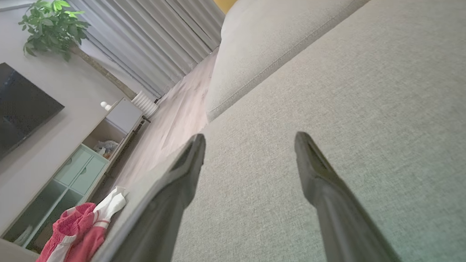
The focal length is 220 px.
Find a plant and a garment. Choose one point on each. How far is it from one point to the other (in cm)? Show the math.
Plant: pixel (51, 26), depth ~ 247.0 cm
Garment: pixel (80, 229), depth ~ 41.5 cm
Offset in the image plane ~ 234.5 cm
Depth offset = 247.0 - 41.5 = 205.5 cm
Distance = sqrt(offset in the image plane**2 + depth offset**2) = sqrt(234.5**2 + 205.5**2) = 311.8 cm
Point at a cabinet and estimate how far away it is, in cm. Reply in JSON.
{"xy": [71, 172], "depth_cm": 192.8}
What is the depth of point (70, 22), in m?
2.662
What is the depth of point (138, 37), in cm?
349.8
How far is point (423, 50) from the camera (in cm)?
21.0
